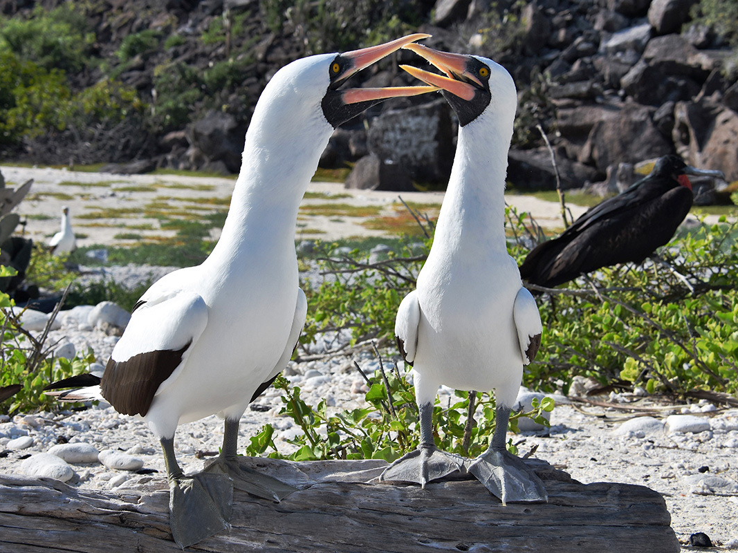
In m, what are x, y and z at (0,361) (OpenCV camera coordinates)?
(-1.82, 0.42, 3.54)

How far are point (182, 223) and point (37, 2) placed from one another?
39.2 metres

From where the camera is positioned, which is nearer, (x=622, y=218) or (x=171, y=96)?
(x=622, y=218)

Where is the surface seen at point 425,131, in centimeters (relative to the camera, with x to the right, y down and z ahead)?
(167, -432, 2165)

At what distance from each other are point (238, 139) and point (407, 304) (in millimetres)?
24689

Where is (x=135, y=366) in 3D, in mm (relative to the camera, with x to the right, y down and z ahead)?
(-657, 254, 2025)

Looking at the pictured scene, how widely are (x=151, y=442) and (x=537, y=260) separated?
2.54m

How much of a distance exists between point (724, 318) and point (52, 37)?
40.4 meters

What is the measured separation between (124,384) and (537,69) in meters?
25.8

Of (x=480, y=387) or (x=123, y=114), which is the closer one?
(x=480, y=387)

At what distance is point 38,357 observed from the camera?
12.2 feet

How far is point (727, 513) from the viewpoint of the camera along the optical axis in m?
2.78

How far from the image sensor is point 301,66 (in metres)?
2.02

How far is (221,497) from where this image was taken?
2080 millimetres

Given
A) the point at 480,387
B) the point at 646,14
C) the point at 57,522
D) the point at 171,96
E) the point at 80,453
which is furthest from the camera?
the point at 171,96

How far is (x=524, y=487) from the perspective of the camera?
219cm

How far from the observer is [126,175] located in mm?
25042

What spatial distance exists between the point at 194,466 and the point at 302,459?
659 millimetres

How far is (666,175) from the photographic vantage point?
217 inches

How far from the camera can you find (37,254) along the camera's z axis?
318 inches

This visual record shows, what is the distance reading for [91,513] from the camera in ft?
6.43

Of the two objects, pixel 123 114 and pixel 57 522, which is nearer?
pixel 57 522

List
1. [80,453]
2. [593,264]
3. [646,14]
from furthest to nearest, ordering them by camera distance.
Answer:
[646,14] > [593,264] > [80,453]
